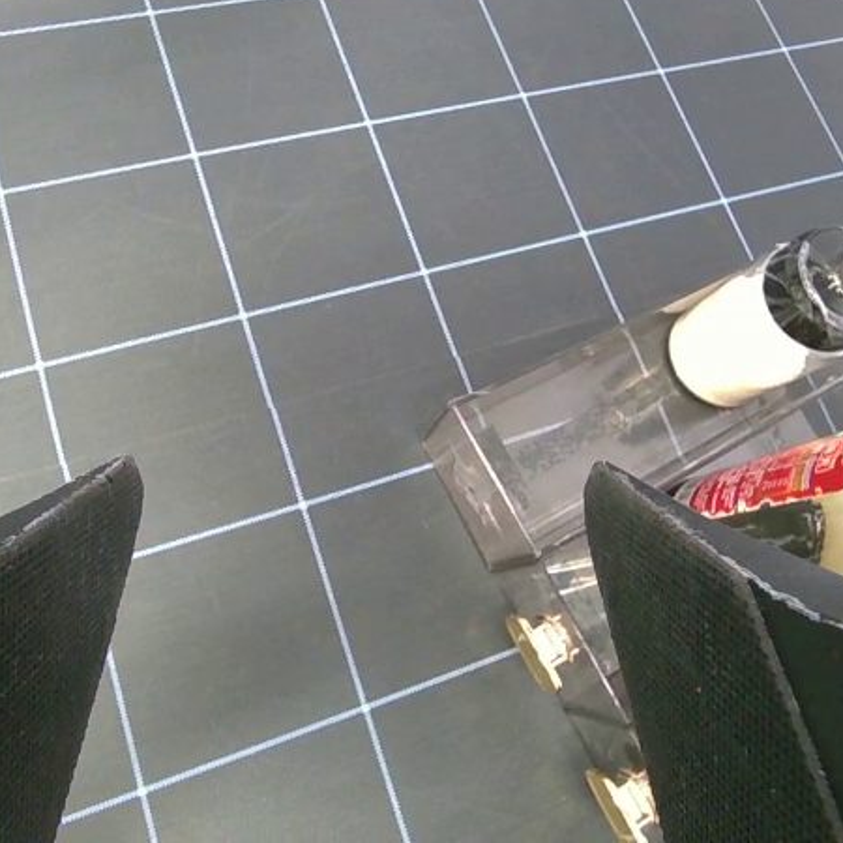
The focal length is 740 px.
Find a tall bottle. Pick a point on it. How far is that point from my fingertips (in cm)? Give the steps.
Where the fingertips would meet: pixel (360, 481), depth ≈ 14.9 cm
Tall bottle: pixel (827, 291), depth ≈ 33.3 cm
Ahead = object depth − fingertip depth = 33.3 − 14.9 = 18.4 cm
Right of the fingertips ≈ 21.0 cm
Down from the fingertips ≈ -6.4 cm
Total distance = √(ahead² + right² + down²) = √(18.4² + 21.0² + (-6.4)²) = 28.6 cm
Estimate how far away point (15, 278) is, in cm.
39.1
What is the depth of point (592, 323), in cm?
44.1
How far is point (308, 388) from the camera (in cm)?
39.9
